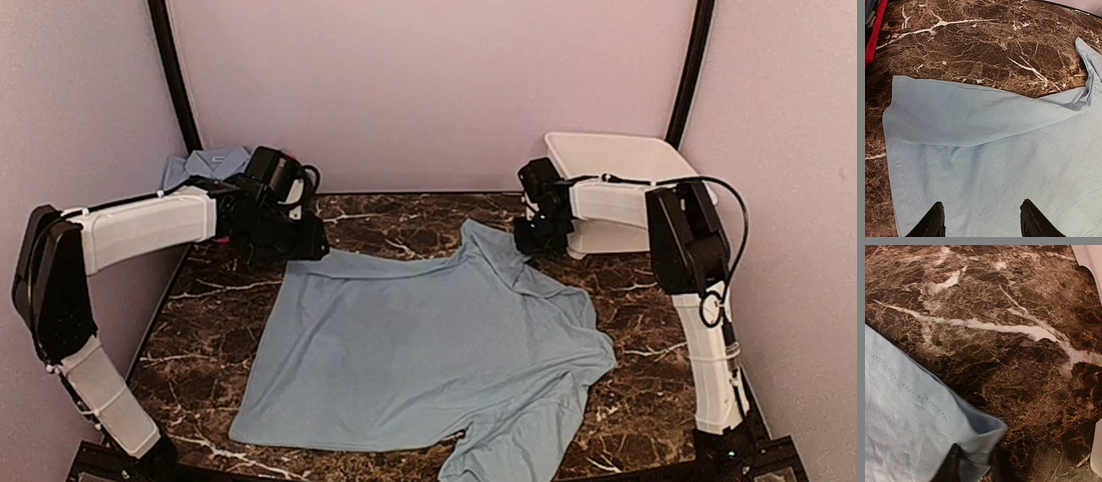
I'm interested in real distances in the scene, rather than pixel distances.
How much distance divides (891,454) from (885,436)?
12 mm

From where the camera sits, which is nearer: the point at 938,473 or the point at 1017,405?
the point at 938,473

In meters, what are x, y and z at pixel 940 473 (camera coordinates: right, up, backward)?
(-0.018, -0.048, -0.061)

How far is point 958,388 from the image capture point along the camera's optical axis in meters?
0.099

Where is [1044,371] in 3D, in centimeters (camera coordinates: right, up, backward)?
(3.8, -0.5, -10.1)

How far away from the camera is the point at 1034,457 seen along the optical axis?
96 millimetres

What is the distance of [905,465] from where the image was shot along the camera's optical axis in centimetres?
8.4

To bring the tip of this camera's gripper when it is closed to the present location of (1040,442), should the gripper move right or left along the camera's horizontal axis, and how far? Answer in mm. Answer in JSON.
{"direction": "right", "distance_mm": 41}

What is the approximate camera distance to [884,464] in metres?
0.080

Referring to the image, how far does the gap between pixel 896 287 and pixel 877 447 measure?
0.111 m

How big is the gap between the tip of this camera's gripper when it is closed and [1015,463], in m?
0.029

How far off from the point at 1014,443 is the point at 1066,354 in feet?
0.216

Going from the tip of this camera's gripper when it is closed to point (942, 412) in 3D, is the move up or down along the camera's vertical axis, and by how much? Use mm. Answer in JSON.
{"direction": "up", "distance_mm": 24}

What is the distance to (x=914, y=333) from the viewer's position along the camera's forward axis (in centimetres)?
10.1

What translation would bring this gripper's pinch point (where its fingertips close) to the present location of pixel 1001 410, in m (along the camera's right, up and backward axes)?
(0.015, 0.024, -0.005)

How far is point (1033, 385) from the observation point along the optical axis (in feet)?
0.327

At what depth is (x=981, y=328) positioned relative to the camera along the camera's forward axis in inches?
4.00

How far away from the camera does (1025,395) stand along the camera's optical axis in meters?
0.099

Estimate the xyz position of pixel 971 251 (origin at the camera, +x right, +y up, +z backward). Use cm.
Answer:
(-0.8, 8.3, -10.6)

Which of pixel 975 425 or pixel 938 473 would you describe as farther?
pixel 975 425

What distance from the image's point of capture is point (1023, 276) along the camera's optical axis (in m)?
0.105

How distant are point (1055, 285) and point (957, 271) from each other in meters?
0.071

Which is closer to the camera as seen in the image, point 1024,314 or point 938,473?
point 938,473

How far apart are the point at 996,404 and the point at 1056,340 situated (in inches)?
2.18

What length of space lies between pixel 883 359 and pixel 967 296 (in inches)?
2.64
